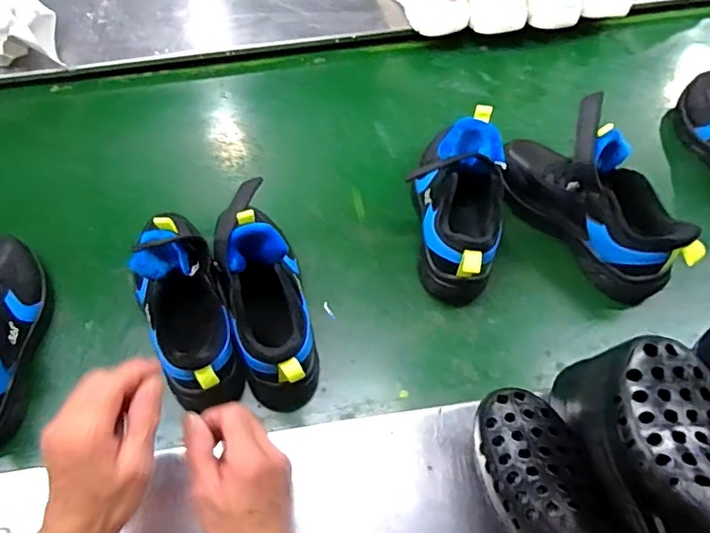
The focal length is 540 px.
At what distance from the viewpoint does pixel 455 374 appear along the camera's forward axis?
590 millimetres

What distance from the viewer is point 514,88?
32.72 inches

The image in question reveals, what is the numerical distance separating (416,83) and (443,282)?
0.35 m

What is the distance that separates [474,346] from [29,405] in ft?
1.57

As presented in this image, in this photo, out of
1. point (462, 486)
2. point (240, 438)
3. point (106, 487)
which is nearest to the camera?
point (106, 487)

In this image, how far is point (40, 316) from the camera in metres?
0.56

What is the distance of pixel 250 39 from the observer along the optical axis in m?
0.80

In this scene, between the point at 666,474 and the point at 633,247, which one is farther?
the point at 633,247

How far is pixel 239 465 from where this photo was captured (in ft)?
1.28

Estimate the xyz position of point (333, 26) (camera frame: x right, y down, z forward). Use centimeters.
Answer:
(-3.6, -35.0, 81.6)

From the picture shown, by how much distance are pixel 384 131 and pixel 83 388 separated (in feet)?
1.72

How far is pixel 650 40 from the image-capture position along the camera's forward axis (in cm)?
100.3

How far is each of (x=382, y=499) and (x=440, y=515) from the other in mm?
53

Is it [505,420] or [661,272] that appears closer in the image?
[505,420]

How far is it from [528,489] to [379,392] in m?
0.20

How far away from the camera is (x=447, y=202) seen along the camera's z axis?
0.60 meters

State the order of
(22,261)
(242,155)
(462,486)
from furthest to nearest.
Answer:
(242,155) → (22,261) → (462,486)

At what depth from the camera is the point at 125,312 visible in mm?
597

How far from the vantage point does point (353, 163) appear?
717 mm

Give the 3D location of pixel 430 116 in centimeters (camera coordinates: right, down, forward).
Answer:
(10.0, -20.5, 77.6)

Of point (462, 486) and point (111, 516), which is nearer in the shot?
point (111, 516)

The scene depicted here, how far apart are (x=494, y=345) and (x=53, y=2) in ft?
2.59

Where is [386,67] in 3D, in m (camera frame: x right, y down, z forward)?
(0.043, -0.296, 0.837)
